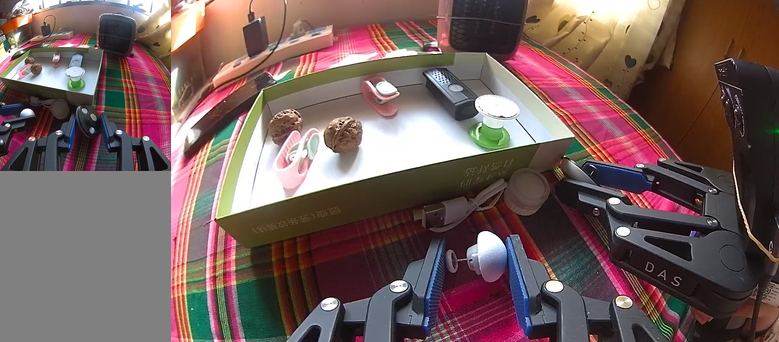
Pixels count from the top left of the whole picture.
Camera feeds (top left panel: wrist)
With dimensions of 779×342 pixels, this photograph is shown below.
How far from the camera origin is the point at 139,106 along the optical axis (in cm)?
14.0

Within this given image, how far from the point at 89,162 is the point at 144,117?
0.112m

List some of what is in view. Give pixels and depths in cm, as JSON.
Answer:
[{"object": "white knob", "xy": [27, 112], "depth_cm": 10.9}, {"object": "small heater", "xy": [115, 35], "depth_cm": 22.0}]

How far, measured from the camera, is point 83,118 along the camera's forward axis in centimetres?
10.3

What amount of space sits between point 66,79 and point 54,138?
0.135 metres

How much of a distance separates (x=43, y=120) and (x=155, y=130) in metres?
0.185

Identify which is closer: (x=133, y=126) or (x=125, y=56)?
(x=133, y=126)

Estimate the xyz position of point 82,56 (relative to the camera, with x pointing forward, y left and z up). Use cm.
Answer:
(21.2, 0.7, 6.9)

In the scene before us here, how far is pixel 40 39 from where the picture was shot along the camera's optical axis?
0.418m

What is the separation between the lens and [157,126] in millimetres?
108

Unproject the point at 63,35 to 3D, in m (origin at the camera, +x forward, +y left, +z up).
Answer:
(0.395, 0.106, 0.249)

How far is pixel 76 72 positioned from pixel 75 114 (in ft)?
0.237

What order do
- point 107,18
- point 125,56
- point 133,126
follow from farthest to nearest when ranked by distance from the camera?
1. point 125,56
2. point 107,18
3. point 133,126

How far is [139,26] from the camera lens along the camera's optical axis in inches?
14.30

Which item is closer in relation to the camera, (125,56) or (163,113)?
(163,113)

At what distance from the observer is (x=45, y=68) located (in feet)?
0.717

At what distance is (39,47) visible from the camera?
319mm

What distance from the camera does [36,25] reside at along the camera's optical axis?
0.503 m
